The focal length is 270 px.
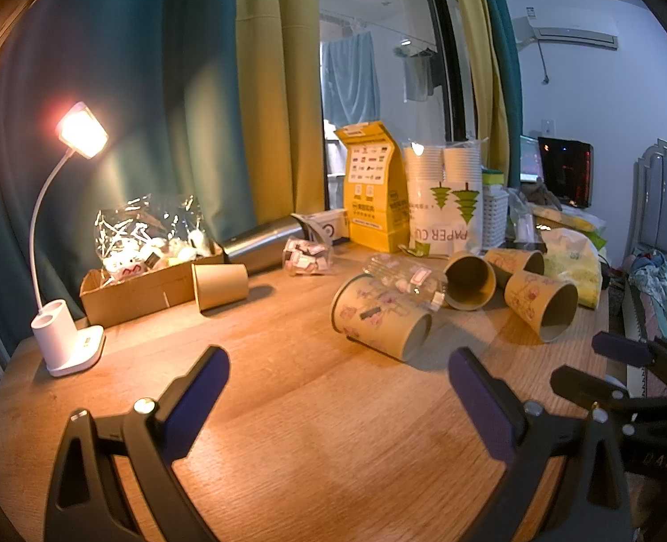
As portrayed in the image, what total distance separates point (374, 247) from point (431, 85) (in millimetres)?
1878

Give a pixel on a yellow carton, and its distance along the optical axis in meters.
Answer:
(374, 196), 0.518 meters

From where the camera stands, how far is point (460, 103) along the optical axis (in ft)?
3.396

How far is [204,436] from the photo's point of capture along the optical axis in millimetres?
174

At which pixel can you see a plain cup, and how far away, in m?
(219, 285), 0.356 m

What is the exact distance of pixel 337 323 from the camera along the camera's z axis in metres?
0.277

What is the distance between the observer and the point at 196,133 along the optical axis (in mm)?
389

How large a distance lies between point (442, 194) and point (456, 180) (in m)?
0.039

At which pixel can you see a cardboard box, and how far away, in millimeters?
[133,289], 332 millimeters

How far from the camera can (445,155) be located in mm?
437

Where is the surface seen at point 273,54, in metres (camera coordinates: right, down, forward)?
(-0.111, -0.398, 0.376)

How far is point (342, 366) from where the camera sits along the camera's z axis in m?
0.256

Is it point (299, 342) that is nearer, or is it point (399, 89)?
point (299, 342)

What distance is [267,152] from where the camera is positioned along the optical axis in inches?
18.45

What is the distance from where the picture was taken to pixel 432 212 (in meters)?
0.464

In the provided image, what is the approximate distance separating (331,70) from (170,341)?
1816mm

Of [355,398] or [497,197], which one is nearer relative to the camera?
[355,398]

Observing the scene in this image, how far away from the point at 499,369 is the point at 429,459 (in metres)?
0.125

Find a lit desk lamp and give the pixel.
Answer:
(68, 338)

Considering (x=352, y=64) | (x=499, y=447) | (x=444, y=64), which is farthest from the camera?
(x=352, y=64)

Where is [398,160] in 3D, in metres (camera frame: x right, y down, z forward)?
(0.123, -0.212, 0.481)

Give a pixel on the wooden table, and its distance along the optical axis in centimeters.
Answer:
[294, 431], 18.6 centimeters
